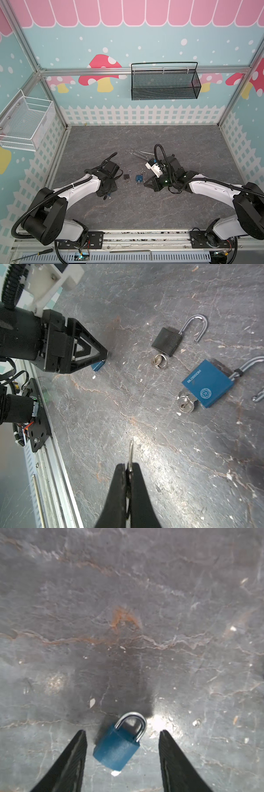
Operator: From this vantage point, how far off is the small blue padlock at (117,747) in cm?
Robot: About 10.4 centimetres.
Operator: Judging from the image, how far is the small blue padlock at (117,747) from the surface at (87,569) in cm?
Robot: It's about 11.1 centimetres.
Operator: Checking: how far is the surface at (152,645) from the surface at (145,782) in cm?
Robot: I get 10.8 centimetres.
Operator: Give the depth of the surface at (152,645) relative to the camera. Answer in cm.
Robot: It's about 10.0 centimetres away.
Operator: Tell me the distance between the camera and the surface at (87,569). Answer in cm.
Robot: It's 8.4 centimetres away.
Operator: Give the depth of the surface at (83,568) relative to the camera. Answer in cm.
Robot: Close to 8.4 centimetres.
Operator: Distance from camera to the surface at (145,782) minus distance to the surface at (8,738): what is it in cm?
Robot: 2.3 centimetres farther.
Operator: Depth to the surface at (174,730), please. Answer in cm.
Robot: About 11.8 centimetres.
